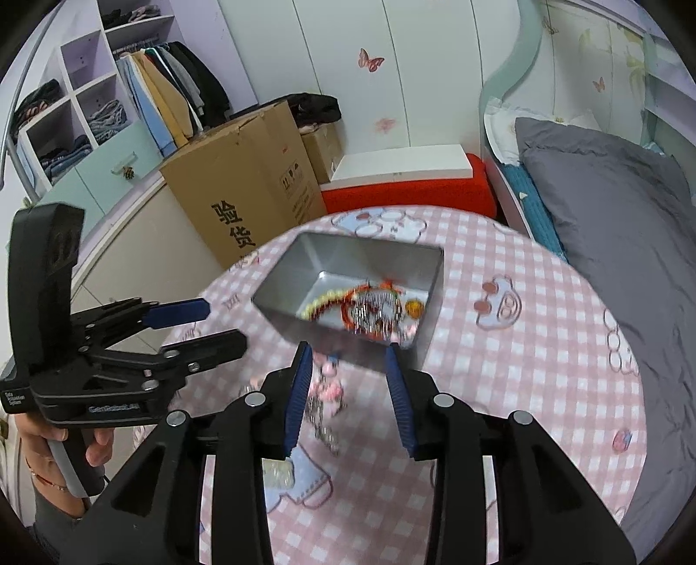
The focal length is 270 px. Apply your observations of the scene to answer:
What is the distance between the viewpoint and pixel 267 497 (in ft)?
0.526

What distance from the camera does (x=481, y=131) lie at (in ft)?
3.398

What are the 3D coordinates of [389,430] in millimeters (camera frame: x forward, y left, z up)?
(183, -32, -113)

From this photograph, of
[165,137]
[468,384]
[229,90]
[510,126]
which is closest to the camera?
[468,384]

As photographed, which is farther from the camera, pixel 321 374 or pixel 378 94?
pixel 378 94

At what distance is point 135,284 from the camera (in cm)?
71.8

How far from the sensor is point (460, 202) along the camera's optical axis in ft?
3.379

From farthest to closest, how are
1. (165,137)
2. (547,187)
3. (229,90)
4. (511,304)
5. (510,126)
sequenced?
(229,90)
(510,126)
(165,137)
(547,187)
(511,304)

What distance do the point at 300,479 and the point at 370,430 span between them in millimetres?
70

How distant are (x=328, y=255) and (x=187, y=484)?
245 millimetres

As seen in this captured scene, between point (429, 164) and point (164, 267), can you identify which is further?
point (429, 164)

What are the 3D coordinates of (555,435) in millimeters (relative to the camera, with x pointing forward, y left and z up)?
(135, -161, -117)

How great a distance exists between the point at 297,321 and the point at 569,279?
0.916ft

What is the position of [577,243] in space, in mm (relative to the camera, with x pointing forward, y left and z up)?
(491, -583, 102)

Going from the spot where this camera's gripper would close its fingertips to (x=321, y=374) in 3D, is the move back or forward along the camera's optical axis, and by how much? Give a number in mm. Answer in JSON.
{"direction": "forward", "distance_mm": 99}

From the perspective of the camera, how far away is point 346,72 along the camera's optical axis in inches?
38.25

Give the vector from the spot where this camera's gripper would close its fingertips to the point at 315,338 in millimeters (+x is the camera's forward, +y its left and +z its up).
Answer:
(84, 27, -8)

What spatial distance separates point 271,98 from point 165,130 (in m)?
0.592

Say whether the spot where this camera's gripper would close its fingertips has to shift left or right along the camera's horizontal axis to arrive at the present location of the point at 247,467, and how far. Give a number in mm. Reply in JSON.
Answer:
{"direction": "left", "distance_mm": 25}

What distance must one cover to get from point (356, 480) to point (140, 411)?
15.5 centimetres

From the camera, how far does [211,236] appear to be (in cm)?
97.9

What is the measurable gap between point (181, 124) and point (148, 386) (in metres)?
1.173

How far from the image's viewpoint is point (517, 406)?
0.536ft

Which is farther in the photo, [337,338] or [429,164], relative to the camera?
[429,164]

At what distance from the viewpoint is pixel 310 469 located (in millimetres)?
174

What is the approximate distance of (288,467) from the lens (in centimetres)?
17.7

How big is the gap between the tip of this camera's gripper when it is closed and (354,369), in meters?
0.104
